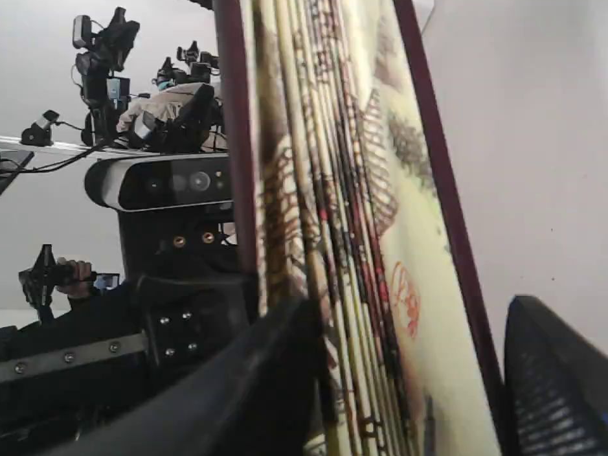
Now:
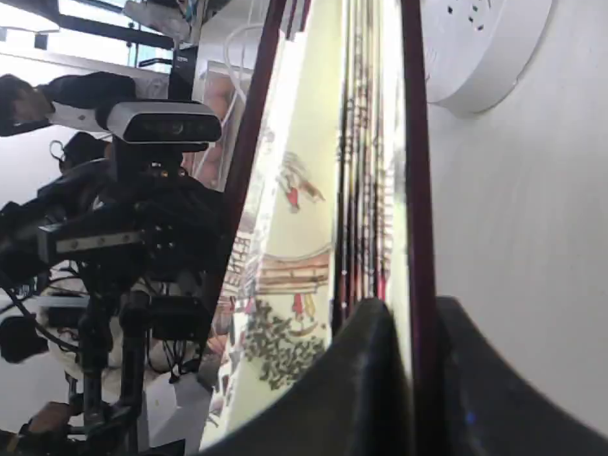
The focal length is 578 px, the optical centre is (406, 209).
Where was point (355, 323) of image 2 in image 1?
on the gripper
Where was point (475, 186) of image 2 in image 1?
out of view
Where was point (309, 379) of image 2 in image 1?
on the gripper
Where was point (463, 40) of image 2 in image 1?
out of view
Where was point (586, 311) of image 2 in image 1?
out of view
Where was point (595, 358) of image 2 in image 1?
out of view
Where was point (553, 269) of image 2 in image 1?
out of view
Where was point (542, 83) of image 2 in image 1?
out of view
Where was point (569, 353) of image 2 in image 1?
out of view
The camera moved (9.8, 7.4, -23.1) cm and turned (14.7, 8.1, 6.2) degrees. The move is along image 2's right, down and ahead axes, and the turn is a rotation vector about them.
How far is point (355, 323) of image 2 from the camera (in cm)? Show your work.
Same point in image 1: it moves with the camera, so can't triangulate
Depth by eye ~ 10.0 cm
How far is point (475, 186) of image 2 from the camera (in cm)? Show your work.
Same point in image 1: out of view, so can't triangulate
Depth by eye ~ 37.2 cm
